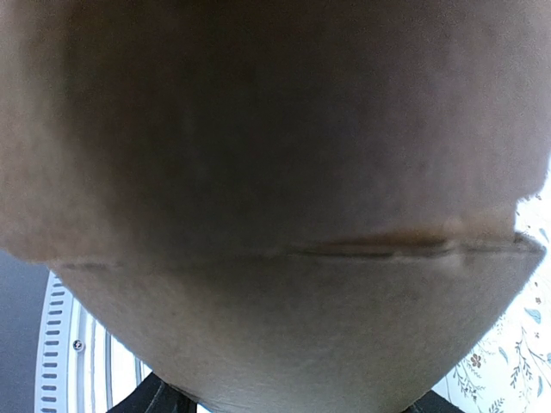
Question: How far into the scene is the spot at pixel (518, 299), counting from the camera?
Answer: It's 25.0 cm away.

Question: Which one is closer to the lens, the spot at pixel (469, 399) or the spot at pixel (498, 341), in this image?
Answer: That's the spot at pixel (469, 399).

Question: Measured from the camera, is the spot at pixel (380, 261) farther than the spot at pixel (500, 358)? True or false?
Answer: False

Question: At what distance from the camera does the spot at pixel (95, 323) appear?
Answer: The camera is 22.4 cm from the spot at pixel (95, 323).

Question: Tell me the distance from the viewpoint to the spot at pixel (97, 326).
Answer: Approximately 22.2 cm.

